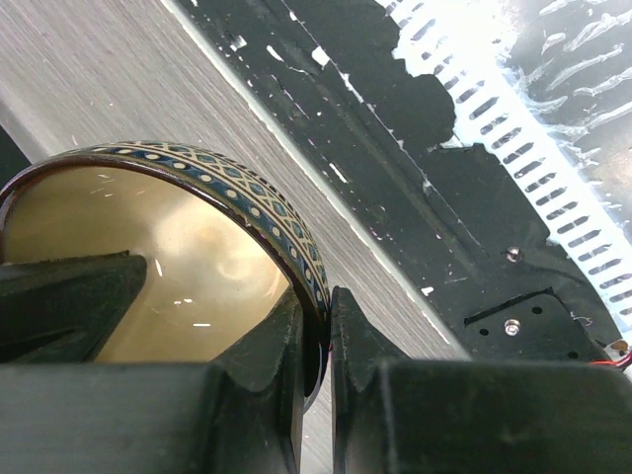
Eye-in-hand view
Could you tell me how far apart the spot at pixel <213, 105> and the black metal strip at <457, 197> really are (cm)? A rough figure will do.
19
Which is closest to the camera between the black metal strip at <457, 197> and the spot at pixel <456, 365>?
spot at pixel <456, 365>
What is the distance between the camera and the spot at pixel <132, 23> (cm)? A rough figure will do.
32
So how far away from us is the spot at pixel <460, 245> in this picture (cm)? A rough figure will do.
29
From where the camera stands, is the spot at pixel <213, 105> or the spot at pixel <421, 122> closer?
spot at pixel <421, 122>
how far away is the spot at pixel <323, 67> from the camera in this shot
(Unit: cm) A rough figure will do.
27
